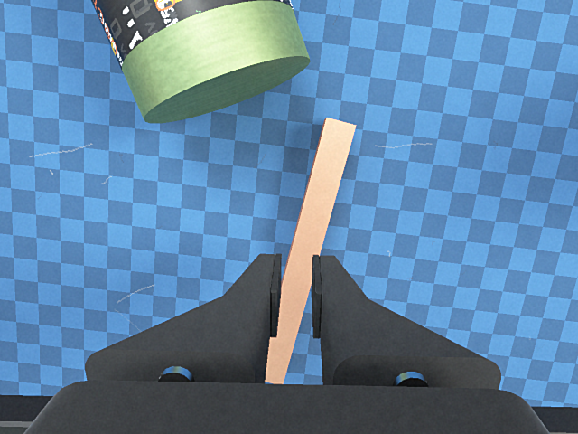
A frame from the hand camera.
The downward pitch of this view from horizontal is 78 deg.
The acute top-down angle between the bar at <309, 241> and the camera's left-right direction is 76 deg.
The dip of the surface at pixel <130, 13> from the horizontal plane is 27 deg.
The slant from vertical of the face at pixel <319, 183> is 90 deg.
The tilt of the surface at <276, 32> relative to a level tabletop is 48 deg.
